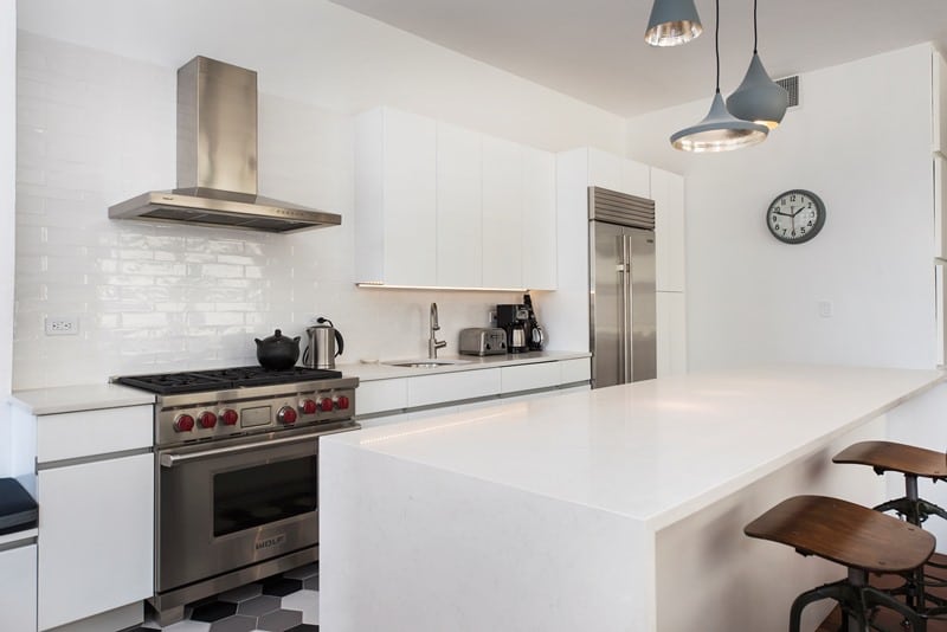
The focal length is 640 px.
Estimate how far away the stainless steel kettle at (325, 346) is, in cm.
349.4
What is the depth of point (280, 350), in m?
3.182
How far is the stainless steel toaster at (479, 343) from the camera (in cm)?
438.3
